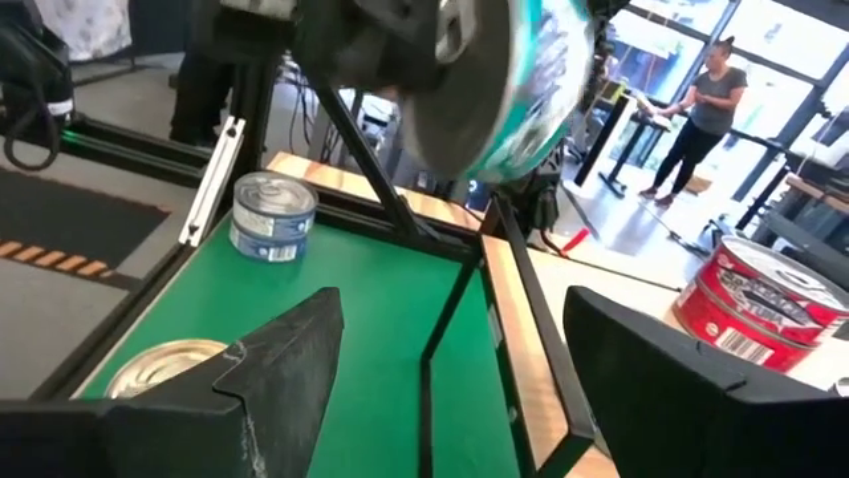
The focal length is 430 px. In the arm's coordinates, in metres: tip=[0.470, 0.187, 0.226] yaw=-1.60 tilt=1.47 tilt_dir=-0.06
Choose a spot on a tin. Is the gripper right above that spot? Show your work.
Tin: at (511, 86)
Where the gripper would land: below the picture
Gap right in the picture ≈ 0.003 m
Gap up in the picture ≈ 0.056 m
Picture right, in the arm's axes = (cos(yaw), sin(yaw)) = (cos(-1.60), sin(-1.60)) = (-0.029, -1.000)
Picture up, in the arm's axes = (-sin(yaw), cos(yaw)) = (1.000, -0.029)
Move = gap right × picture right + gap up × picture up = 0.003 × (-0.029, -1.000) + 0.056 × (1.000, -0.029) = (0.056, -0.005) m
Target = tip + move = (0.470, 0.187) + (0.056, -0.005) = (0.526, 0.182) m
Length of the move = √(0.056² + (-0.005)²) = 0.056 m
Lined up (within 0.02 m)? 0.056 ≥ 0.02, so no
